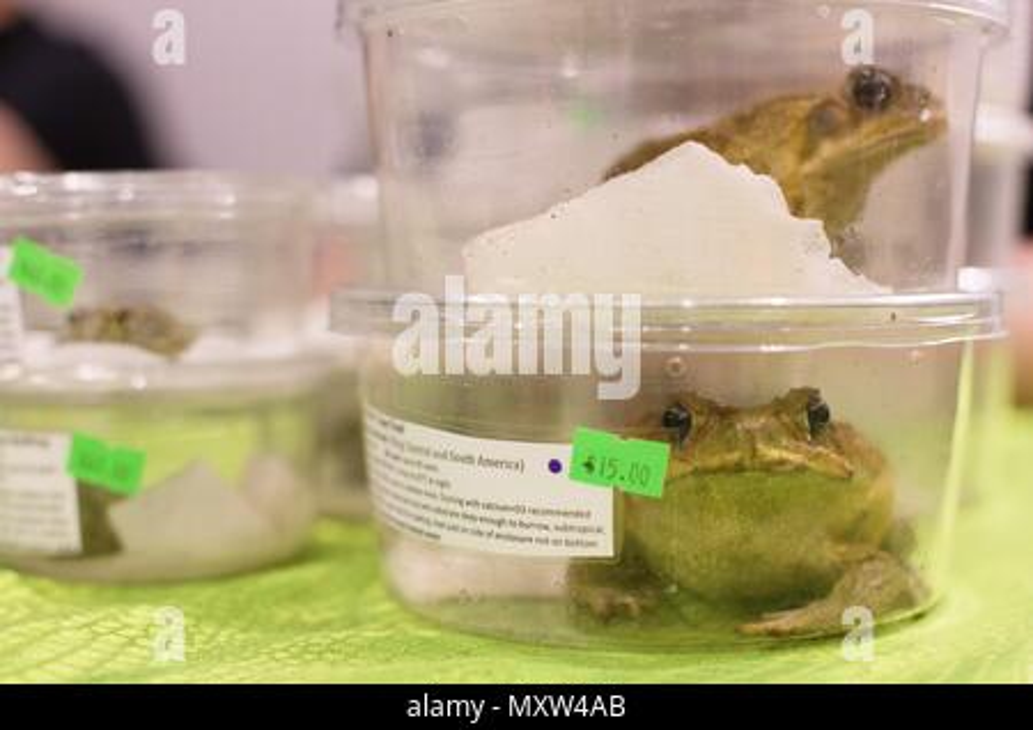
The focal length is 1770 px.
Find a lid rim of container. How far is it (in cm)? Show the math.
Location: (731, 317)
Edge pixels: (331, 317), (1002, 317)
Size in the image = 1002 - 331 = 671 px
True size ~ 15.5 cm
Distance from the camera = focal length * true size / size in the image = 1770 * 15.5 / 671 = 40.9 cm
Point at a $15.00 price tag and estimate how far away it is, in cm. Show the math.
Location: (620, 462)
Edge pixels: (575, 453), (666, 471)
Size in the image = sqrt((666 - 575)**2 + (471 - 453)**2) = 93 px
True size ~ 2.1 cm
Distance from the camera = focal length * true size / size in the image = 1770 * 2.1 / 93 = 40.0 cm
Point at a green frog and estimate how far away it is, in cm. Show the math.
Location: (758, 522)
Edge pixels: (570, 572), (891, 513)
Size in the image = sqrt((891 - 570)**2 + (572 - 513)**2) = 326 px
True size ~ 7.5 cm
Distance from the camera = focal length * true size / size in the image = 1770 * 7.5 / 326 = 40.7 cm
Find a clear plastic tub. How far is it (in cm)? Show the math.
Location: (738, 485)
Edge pixels: (375, 503), (958, 448)
Size in the image = sqrt((958 - 375)**2 + (503 - 448)**2) = 586 px
True size ~ 13.6 cm
Distance from the camera = focal length * true size / size in the image = 1770 * 13.6 / 586 = 41.1 cm
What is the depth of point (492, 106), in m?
0.45
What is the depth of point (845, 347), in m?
0.41
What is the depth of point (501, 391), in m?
0.41
